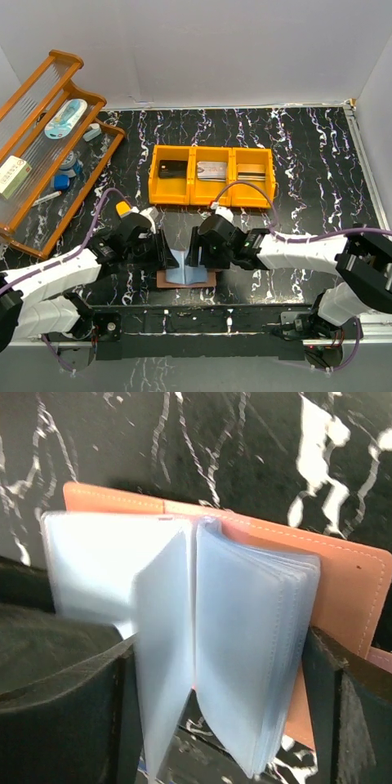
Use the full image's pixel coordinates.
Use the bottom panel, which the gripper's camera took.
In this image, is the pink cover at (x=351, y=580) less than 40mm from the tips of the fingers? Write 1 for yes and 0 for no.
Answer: 0
